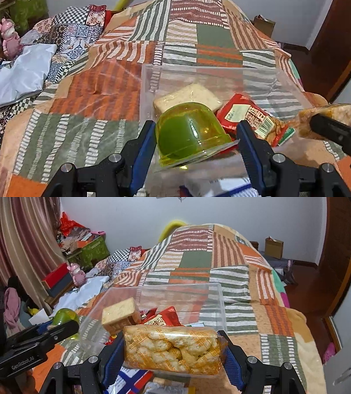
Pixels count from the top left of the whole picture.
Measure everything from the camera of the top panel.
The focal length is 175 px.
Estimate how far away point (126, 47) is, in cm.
39.8
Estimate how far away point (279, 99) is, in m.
0.35
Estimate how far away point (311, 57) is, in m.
2.03
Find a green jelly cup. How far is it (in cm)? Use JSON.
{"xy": [190, 133], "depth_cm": 9.8}
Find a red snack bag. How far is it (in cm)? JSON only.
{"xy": [252, 115], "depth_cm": 23.2}
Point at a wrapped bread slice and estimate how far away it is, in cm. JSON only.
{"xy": [187, 95], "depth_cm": 22.4}
